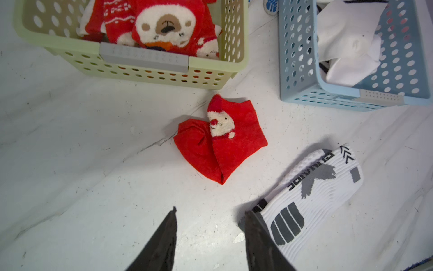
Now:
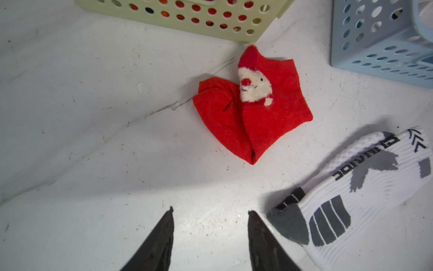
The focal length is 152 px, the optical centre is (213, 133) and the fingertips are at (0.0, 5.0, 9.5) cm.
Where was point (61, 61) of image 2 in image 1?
[69, 116]
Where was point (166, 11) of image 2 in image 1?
[151, 75]
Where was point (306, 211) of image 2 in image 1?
[267, 217]
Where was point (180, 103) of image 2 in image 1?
[165, 139]
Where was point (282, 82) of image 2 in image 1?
[242, 118]
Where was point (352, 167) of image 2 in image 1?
[301, 179]
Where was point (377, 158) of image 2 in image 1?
[319, 170]
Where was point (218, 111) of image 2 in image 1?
[193, 146]
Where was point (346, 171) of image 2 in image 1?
[296, 182]
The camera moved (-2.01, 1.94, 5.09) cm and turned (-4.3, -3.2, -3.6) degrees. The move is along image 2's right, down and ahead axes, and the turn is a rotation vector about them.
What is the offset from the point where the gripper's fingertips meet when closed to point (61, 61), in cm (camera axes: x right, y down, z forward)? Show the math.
In image 1: (69, 116)
Lens distortion: small, but non-square pixels can throw off triangulation
Estimated depth ≈ 15.1 cm
Right of the camera ≈ -15.1 cm
Down from the camera ≈ -6.6 cm
From the fingertips = (right, down, depth) − fingertips = (-15.1, -6.6, 15.1) − (0.0, 5.0, 9.5) = (-15.1, -11.6, 5.6) cm
Would closing now pinch that exact spot? no
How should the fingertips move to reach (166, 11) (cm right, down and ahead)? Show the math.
In image 1: (151, 75)
Lens distortion: small
Corrected for the turn = (151, 75) rotated by (4.3, 3.2, 3.6) degrees = (163, 59)
Parallax in y = 59 − 11 = 48 px
Pixels from centre = 59 − 133 = -74 px
Depth = (focal length × move down − pixels from centre × move ahead) ÷ parallax = (152 × 1.94 − (-74) × 5.09) ÷ 48 = (294.88 − (-376.66)) ÷ 48 = 671.54 ÷ 48 = 14.0 cm
Right of the camera ≈ -4.2 cm
Down from the camera ≈ -10.5 cm
From the fingertips = (right, down, depth) − fingertips = (-4.2, -10.5, 14.0) − (0.0, 5.0, 9.5) = (-4.2, -15.5, 4.5) cm
Would closing now pinch that exact spot? no
